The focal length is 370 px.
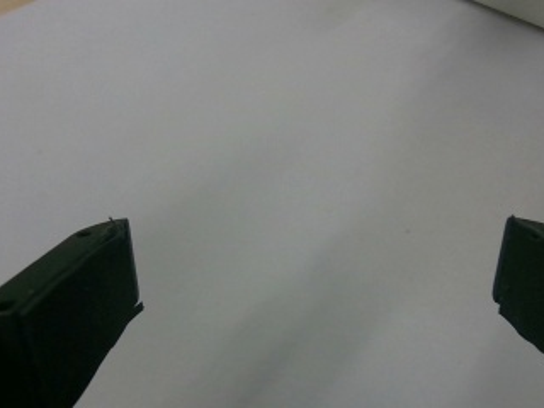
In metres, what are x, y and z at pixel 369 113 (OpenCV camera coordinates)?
(0.065, -0.060, 0.243)

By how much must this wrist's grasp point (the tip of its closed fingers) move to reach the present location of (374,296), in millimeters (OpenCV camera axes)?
(36, 37, 63)

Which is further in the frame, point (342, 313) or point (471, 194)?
point (471, 194)

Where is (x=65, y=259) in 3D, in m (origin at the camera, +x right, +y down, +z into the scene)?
(-0.040, 0.011, 0.072)

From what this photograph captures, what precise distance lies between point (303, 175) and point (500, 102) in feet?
0.493

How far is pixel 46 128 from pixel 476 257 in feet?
0.880

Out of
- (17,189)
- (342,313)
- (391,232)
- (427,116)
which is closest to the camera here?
(342,313)

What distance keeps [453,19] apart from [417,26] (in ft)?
0.109

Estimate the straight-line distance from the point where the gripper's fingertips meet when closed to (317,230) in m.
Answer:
0.085

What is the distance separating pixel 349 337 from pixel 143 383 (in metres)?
0.092

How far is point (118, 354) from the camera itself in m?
0.166

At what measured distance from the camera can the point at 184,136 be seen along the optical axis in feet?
0.774

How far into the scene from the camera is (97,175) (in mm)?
221

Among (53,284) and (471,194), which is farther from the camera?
(471,194)

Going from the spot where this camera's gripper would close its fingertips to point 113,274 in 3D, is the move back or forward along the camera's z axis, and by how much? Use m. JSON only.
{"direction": "back", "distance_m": 0.033}

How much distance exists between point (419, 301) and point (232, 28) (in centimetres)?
24.8

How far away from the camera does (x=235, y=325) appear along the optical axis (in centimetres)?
17.1

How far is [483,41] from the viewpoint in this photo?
281 millimetres

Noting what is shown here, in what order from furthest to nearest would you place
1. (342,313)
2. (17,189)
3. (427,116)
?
1. (427,116)
2. (17,189)
3. (342,313)

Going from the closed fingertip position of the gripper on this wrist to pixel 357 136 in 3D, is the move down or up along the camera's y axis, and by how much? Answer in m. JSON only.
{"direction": "up", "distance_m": 0.050}

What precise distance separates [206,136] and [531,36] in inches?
10.49

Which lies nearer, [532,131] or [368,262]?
[368,262]

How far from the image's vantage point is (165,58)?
0.916 feet

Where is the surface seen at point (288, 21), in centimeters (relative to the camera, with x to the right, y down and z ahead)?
(1.4, -15.0, 30.3)

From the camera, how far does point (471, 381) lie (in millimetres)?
155

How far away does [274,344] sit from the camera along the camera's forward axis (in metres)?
0.166

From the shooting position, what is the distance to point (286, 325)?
171mm
